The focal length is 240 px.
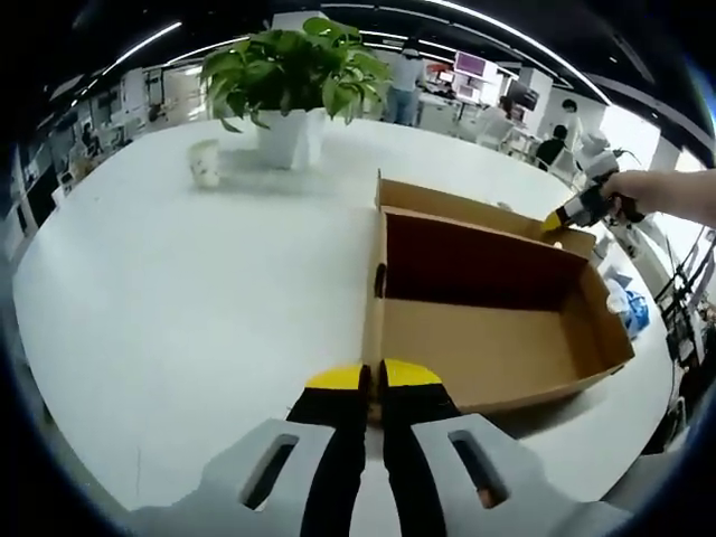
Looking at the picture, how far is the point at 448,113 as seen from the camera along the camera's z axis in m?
2.508

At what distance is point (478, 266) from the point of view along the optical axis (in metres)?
0.228

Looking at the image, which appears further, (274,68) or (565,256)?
(274,68)

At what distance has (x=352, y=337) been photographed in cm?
21.3

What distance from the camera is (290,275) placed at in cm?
25.4

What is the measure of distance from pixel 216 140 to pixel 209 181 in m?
0.085

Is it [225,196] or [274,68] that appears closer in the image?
[274,68]

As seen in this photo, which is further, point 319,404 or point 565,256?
point 565,256

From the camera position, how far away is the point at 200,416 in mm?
129

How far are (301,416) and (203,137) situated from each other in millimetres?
933

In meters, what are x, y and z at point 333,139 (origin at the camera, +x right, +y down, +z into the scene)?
(-0.097, -0.343, 0.613)

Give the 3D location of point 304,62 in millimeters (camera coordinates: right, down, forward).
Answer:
(-101, -315, 271)

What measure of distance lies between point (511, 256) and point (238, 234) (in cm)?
33.7

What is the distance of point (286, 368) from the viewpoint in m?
0.181

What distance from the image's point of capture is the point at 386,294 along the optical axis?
0.245 meters

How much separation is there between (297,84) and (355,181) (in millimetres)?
213

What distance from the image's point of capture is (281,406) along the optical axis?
0.512 feet

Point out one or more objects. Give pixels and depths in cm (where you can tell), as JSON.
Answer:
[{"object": "white pot", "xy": [291, 140], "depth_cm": 39.3}, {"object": "white paper cup", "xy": [205, 163], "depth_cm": 33.2}, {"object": "white round table", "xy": [167, 323]}, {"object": "open brown cardboard shoe box", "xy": [481, 336], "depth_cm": 21.9}]
